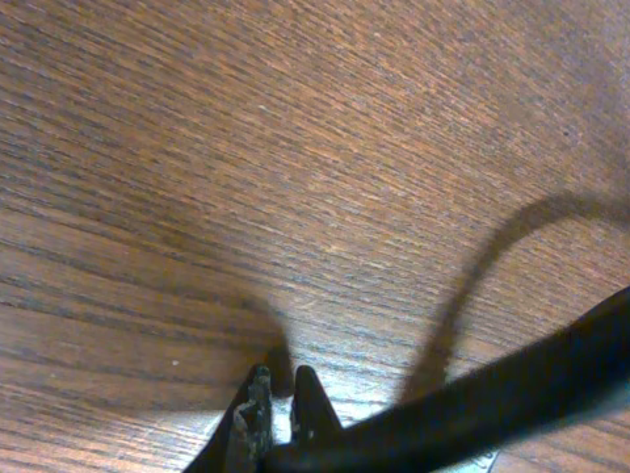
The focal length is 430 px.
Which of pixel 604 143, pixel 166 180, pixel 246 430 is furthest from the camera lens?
pixel 604 143

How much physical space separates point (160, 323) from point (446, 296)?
2.88 inches

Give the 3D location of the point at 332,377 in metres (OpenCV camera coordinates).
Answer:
(0.004, 0.035, 0.106)

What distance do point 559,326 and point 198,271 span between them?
0.11 m

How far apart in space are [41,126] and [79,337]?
0.138 ft

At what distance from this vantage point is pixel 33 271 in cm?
7.9

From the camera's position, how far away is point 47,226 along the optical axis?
8.0cm

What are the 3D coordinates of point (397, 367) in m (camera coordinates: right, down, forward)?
(0.021, 0.034, 0.112)

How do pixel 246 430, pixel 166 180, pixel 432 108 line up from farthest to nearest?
pixel 432 108
pixel 166 180
pixel 246 430

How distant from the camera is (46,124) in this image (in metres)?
0.08

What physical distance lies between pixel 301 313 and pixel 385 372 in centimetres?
2.9

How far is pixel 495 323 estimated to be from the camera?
12.3cm

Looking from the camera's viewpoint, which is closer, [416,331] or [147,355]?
[147,355]

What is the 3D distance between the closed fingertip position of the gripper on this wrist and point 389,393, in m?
0.03

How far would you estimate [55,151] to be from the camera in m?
0.08

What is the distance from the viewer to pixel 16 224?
0.08m

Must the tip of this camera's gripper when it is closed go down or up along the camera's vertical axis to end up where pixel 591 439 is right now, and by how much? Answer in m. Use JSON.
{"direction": "down", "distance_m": 0.032}

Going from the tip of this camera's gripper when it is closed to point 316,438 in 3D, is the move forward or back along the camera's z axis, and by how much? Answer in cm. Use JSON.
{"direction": "back", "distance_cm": 3.1}

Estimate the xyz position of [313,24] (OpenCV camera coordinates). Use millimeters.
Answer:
(-1, -47, 95)

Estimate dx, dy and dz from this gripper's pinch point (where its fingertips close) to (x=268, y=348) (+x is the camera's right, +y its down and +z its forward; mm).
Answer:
(-4, -8, 4)

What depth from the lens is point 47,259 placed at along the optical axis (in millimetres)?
80

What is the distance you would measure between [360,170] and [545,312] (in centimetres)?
7.4

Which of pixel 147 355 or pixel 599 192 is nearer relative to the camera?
pixel 147 355

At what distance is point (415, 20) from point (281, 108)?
4.1 cm

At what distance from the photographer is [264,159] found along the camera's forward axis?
0.09m

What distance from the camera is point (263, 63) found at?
0.09 metres

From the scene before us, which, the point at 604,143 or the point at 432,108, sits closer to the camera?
the point at 432,108
